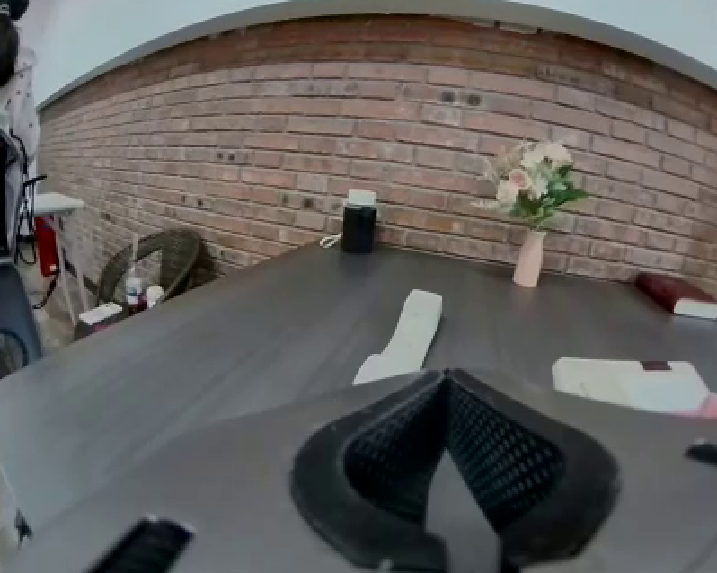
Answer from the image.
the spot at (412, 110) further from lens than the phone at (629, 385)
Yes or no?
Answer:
yes
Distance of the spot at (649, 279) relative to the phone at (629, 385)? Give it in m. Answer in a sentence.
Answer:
The segment joining the phone at (629, 385) and the spot at (649, 279) has a length of 0.648 meters.
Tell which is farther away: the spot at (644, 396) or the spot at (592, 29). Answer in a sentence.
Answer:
Of the spot at (644, 396) and the spot at (592, 29), the more distant from the viewpoint is the spot at (592, 29).
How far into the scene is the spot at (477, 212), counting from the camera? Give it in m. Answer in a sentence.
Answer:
The distance between the lens and the spot at (477, 212) is 0.657 meters.
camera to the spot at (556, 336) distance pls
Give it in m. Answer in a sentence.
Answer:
Relative to the camera, the spot at (556, 336) sits at a depth of 0.343 meters.
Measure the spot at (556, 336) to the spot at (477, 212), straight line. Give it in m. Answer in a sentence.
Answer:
The segment joining the spot at (556, 336) and the spot at (477, 212) has a length of 0.425 meters.
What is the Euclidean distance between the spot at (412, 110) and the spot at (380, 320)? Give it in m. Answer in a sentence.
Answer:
As the crow flies, the spot at (412, 110) to the spot at (380, 320) is 0.580 meters.
